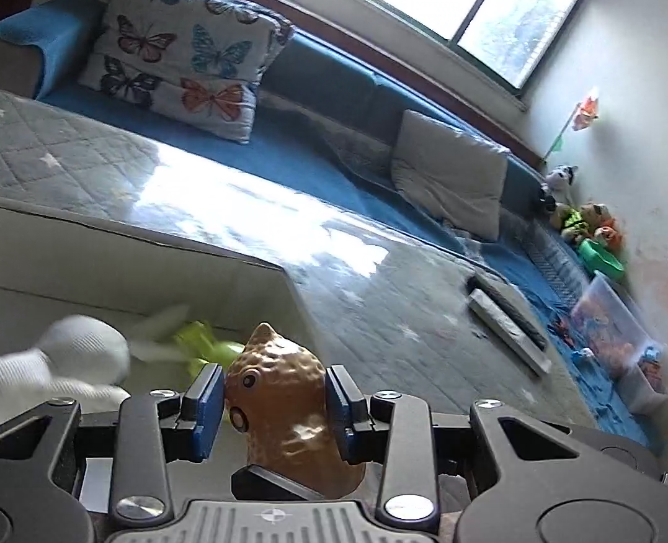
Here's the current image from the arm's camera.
Note to self: check how much farther the point at x=425, y=69 is from the camera than the point at x=412, y=342. In feet, please.

Approximately 6.7 feet.

Can you tell how far the point at x=618, y=80 is from the camera, in feet?

Approximately 7.1 feet.

How far from the camera would you say the point at x=514, y=171 is, in feet?

Approximately 7.3 feet.

From the camera, how far is the point at x=501, y=470, in feet?

Approximately 0.2 feet.

Need depth of the point at x=420, y=110 from the camera. In feet, please.

Approximately 6.5 feet.

Give me the depth of the point at x=598, y=102. In feet, please.

Approximately 7.5 feet.

How far are the point at x=501, y=470 and the point at x=514, y=171 from each other, in feet?

Approximately 7.9 feet.

